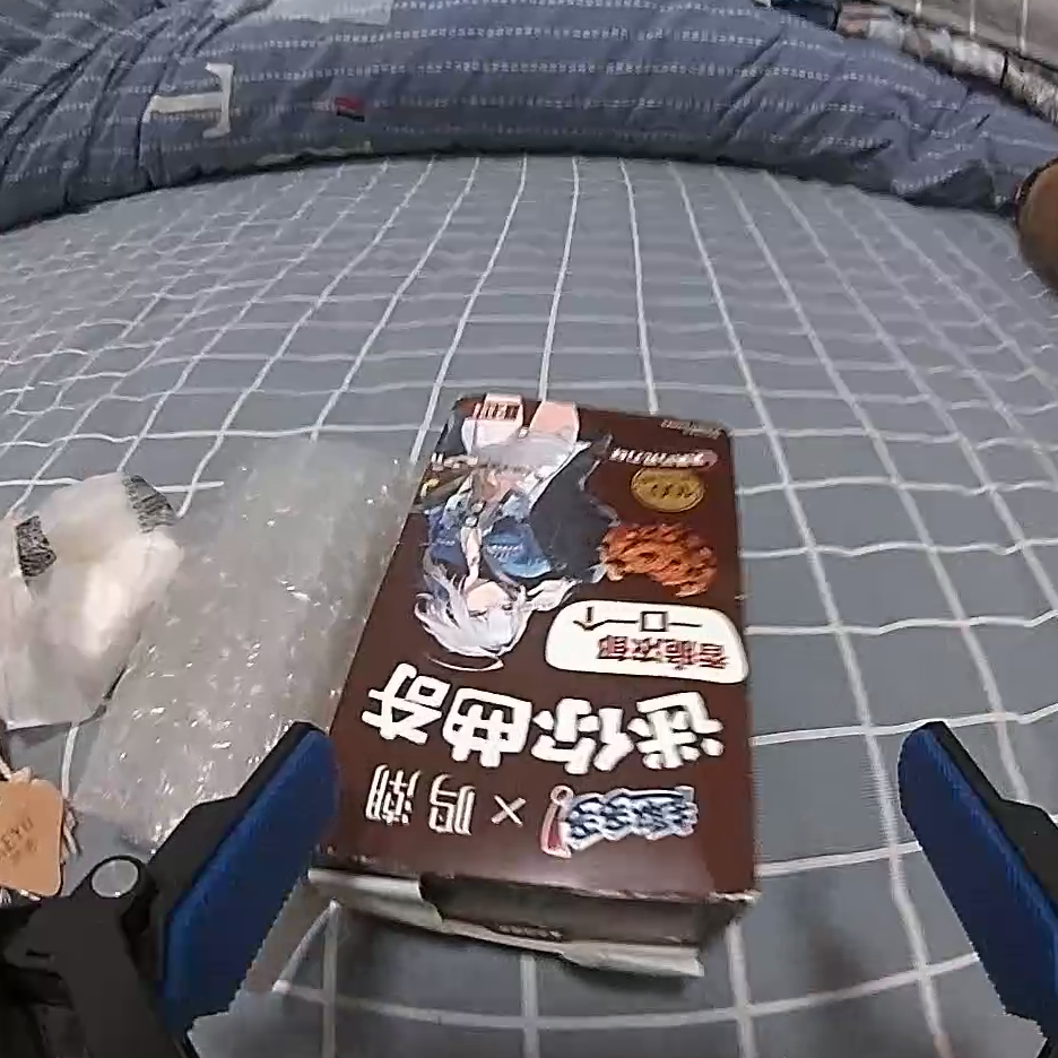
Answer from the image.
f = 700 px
Input: Report the depth value at the bubble wrap.
1. 0.812 m
2. 0.168 m
3. 0.370 m
Output: 2
Input: Which is closest to the camera between the white bag and the blue quilt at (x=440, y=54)?
1. the white bag
2. the blue quilt
Output: 1
Input: Could you tell me whether the snack box would fit into a gap 0.05 m wide?
1. Yes
2. No
Output: 2
Input: Estimate how far from the lens the snack box is.
1. 0.074 m
2. 0.150 m
Output: 2
